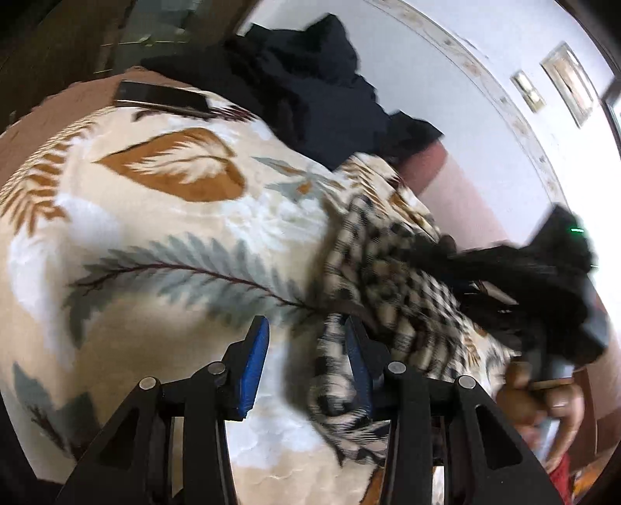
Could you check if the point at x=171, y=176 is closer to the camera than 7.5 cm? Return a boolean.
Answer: false
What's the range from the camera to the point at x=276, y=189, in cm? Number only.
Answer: 26.7
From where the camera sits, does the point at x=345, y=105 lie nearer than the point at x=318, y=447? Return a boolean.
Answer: false
